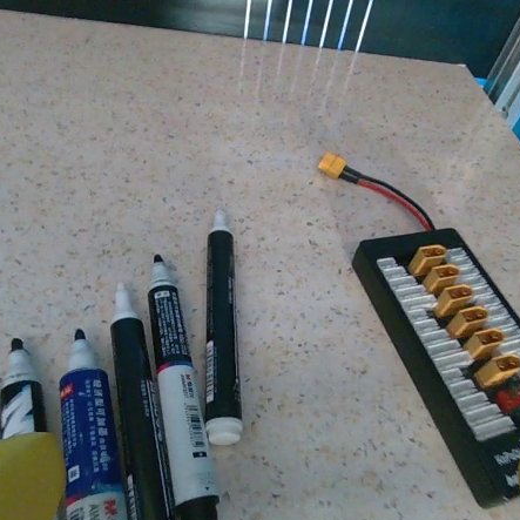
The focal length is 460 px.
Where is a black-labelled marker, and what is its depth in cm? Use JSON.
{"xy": [194, 474], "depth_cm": 17.0}
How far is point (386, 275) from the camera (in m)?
0.248
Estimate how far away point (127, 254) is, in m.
0.247
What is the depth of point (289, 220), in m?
0.285
